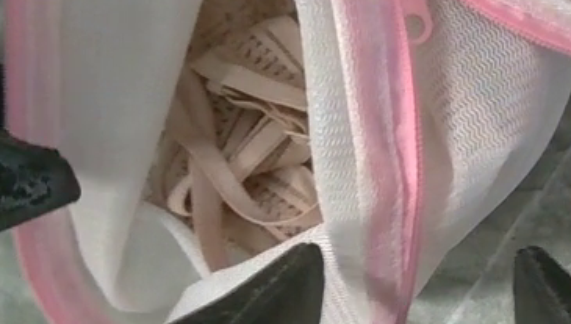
Between point x=52, y=315 and point x=393, y=46, the one lying at greater depth is point x=52, y=315.
The z-distance from the camera to point x=384, y=35 is 0.133 metres.
The estimated depth of point x=277, y=176 from the camera is 0.209 metres.
